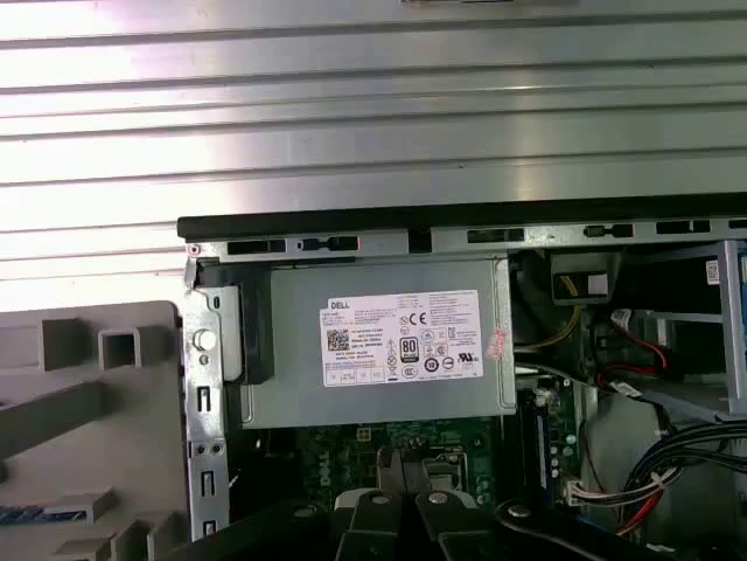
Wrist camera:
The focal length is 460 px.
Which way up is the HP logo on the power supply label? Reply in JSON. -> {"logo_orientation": "upright", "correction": "the label says DELL, not HP"}
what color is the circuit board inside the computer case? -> The circuit board is green.
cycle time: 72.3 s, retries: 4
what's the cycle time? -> The cycle time is 72.3 s.
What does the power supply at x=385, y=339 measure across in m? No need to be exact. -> It measures about 0.08 m.
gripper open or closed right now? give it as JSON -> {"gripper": "closed"}
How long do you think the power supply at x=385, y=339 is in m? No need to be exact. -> Best guess, 0.11 m.
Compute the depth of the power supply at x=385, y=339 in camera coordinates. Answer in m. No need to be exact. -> Its depth is about 0.22 m.
